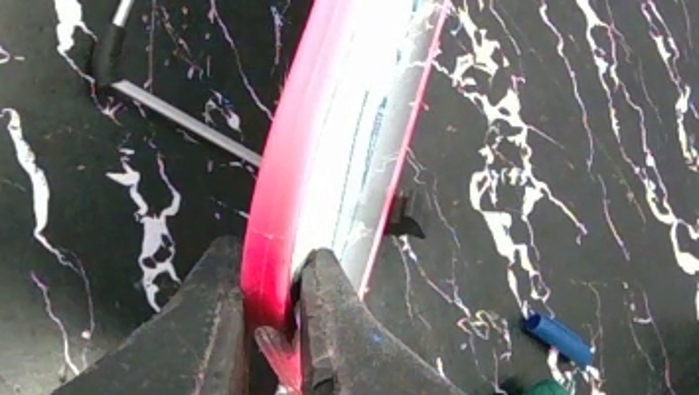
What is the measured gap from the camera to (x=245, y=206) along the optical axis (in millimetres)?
375

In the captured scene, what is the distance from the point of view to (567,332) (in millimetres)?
477

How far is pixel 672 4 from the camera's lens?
0.58m

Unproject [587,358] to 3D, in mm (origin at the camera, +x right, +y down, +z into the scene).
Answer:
(129, 88, 482)

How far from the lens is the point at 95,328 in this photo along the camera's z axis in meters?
0.33

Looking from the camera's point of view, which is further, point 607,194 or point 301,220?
point 607,194

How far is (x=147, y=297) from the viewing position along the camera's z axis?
1.129ft

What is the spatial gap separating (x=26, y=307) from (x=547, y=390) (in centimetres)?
26.3

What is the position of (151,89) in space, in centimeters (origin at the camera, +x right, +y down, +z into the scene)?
(-8.4, -4.5, 35.4)

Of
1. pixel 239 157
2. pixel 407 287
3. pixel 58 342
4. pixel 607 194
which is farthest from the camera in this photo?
pixel 607 194

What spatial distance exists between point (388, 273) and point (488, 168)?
9.0cm

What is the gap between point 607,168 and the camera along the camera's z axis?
521 mm

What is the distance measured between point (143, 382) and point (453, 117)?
0.38 metres

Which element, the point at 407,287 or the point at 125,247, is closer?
the point at 125,247

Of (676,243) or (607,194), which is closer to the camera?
(607,194)

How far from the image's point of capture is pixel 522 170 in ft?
1.57

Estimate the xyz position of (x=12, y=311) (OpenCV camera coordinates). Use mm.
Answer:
(-126, 42, 312)

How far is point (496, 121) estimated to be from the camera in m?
0.47

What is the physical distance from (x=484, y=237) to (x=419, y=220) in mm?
45

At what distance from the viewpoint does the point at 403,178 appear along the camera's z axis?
0.43 m

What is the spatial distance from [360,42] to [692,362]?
49.0 centimetres

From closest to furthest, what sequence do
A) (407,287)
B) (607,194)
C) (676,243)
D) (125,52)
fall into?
(125,52)
(407,287)
(607,194)
(676,243)

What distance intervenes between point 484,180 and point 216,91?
6.36 inches
